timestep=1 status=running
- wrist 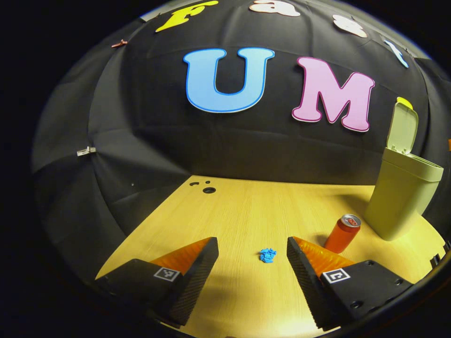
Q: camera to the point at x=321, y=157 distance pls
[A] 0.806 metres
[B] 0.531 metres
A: B
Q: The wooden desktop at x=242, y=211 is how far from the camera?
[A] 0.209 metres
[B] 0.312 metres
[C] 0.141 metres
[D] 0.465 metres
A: D
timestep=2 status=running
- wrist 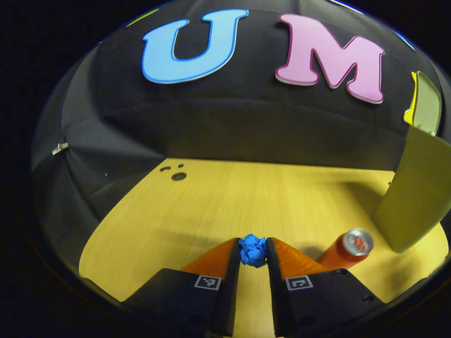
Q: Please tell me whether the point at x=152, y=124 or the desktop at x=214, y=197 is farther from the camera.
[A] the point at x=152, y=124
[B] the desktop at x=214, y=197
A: A
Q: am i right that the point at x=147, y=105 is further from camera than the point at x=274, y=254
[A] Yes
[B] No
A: A
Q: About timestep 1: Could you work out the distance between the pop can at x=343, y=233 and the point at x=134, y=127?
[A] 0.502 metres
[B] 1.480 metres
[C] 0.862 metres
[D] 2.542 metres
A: C
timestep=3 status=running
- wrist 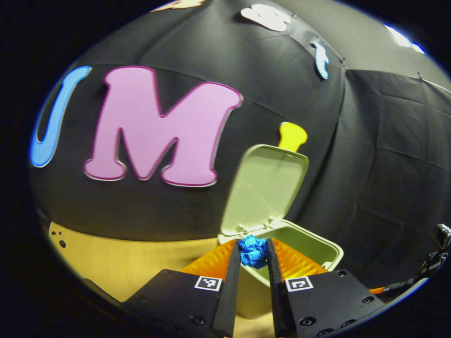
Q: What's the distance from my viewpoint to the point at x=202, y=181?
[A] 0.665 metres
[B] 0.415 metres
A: B
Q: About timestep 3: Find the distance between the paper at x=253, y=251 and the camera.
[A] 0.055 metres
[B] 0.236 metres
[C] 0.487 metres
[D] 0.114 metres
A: D
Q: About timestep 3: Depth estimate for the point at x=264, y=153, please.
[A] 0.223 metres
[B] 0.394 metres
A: A
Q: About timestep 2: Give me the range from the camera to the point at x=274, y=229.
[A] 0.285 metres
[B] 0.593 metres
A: A
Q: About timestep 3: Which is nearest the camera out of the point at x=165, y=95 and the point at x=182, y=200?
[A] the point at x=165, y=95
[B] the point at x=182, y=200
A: A
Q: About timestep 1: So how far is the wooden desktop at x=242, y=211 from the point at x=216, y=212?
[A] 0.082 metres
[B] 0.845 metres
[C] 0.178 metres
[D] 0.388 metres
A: A
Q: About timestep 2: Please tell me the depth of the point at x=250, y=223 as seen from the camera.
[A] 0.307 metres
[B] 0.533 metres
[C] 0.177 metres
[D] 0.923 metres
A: A
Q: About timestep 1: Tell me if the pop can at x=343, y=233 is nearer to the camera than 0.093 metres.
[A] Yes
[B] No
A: B
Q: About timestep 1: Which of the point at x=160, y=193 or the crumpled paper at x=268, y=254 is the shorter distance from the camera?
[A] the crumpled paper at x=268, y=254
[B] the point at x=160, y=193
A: A
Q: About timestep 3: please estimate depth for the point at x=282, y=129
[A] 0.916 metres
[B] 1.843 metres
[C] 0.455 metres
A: C
